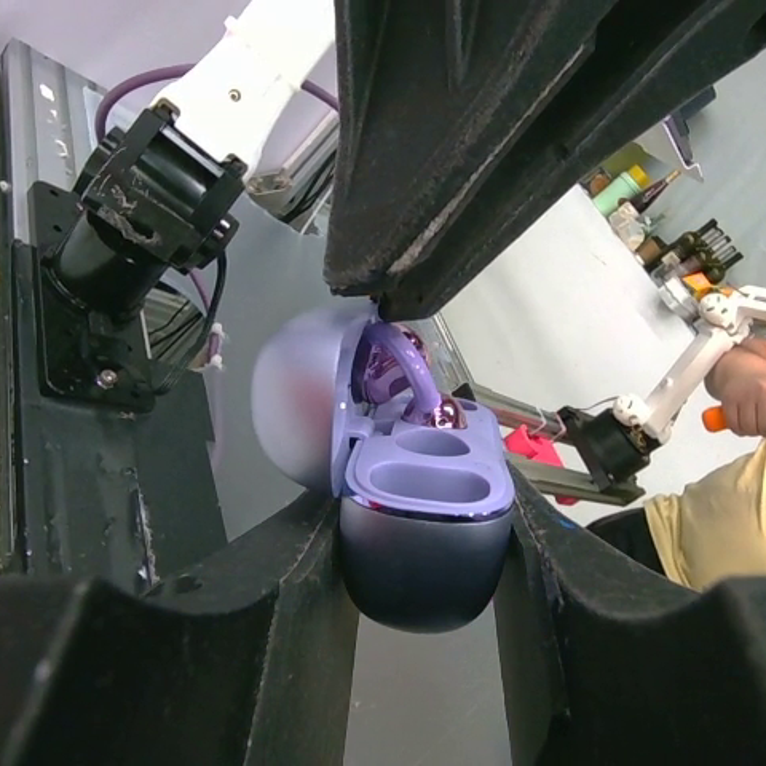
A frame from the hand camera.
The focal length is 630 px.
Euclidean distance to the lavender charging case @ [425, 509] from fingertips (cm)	6.1
